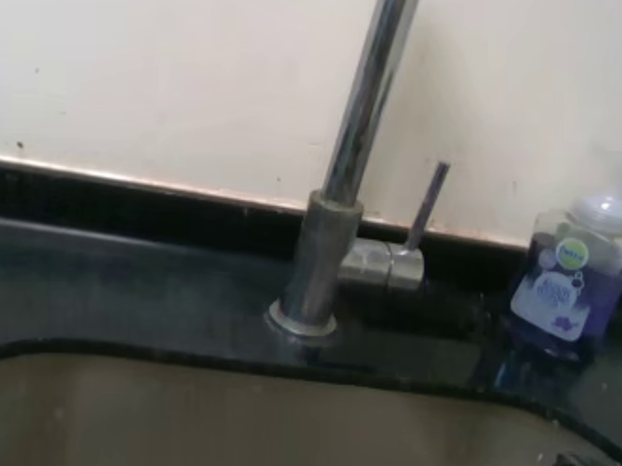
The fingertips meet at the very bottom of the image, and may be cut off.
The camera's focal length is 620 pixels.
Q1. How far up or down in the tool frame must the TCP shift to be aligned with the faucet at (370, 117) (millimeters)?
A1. down: 28 mm

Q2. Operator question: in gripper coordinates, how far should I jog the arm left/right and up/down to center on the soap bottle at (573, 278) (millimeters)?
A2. right: 226 mm, down: 146 mm

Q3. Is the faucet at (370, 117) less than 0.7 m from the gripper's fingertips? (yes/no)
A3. yes

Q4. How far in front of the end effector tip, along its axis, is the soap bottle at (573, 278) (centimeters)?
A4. 30.5 cm

